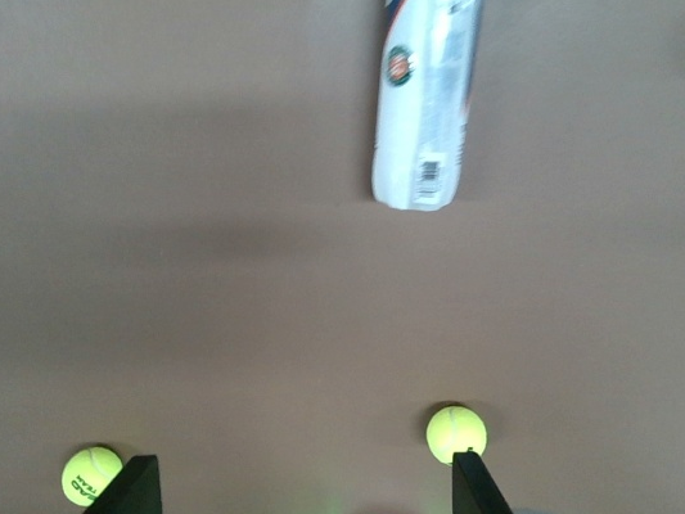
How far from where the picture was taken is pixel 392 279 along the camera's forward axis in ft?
1.738

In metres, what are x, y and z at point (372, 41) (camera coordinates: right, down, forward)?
(0.026, -0.189, 0.444)

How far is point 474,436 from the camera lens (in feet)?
1.796

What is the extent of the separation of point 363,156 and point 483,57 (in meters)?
0.138

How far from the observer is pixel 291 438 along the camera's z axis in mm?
614

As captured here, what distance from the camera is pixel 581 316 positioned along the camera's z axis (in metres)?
0.547

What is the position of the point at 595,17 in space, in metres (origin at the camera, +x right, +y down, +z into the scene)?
(0.218, -0.206, 0.436)

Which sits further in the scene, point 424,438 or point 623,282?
point 424,438

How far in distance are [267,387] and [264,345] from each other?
60mm

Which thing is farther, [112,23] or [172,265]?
[172,265]

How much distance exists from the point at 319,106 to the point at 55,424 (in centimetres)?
50.5

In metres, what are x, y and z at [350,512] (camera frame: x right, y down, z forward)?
(0.011, 0.351, 0.665)

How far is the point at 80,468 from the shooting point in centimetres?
57.3

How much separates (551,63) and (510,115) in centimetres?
5.4

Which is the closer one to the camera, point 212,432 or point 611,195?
point 611,195

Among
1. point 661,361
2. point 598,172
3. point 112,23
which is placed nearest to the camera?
point 112,23

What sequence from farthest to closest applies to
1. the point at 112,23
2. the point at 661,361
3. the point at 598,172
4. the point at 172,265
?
the point at 661,361, the point at 172,265, the point at 598,172, the point at 112,23

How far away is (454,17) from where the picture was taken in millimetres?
373

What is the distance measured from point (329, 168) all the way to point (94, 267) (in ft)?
0.890

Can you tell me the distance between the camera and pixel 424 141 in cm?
40.7

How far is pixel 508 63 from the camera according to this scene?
1.479 feet

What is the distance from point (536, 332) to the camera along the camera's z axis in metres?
0.554

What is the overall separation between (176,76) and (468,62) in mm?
254
